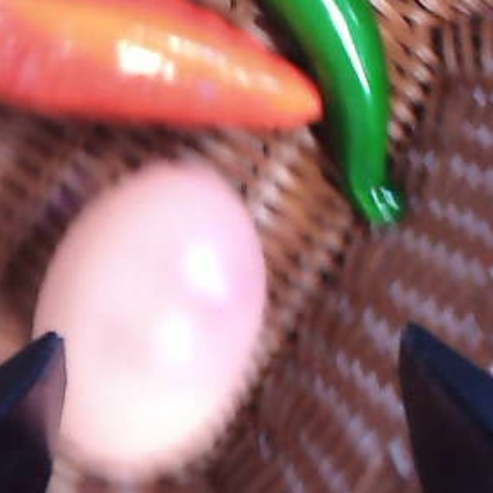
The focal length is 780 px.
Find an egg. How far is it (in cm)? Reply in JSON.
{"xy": [151, 291], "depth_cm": 14.3}
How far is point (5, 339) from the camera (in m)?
0.178
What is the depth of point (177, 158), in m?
0.179
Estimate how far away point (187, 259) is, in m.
0.144
